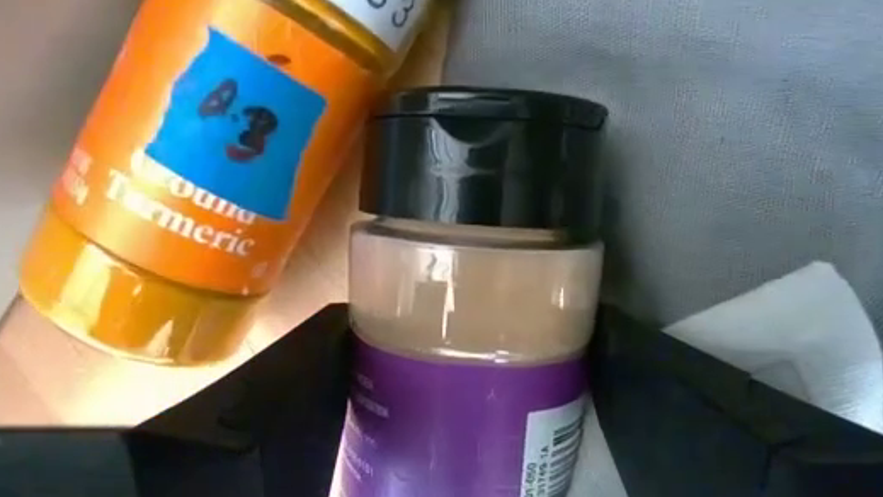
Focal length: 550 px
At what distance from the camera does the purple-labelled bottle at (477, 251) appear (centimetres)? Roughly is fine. Roughly 8 cm.
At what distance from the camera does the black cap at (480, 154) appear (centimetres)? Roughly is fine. Roughly 8 cm.
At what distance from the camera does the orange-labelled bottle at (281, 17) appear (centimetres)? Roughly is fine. Roughly 8 cm.
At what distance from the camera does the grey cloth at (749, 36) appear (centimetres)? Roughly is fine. Roughly 9 cm.
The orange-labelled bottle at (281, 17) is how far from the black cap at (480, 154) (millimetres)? Roughly 37 mm.
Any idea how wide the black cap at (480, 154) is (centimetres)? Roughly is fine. Roughly 2 cm.
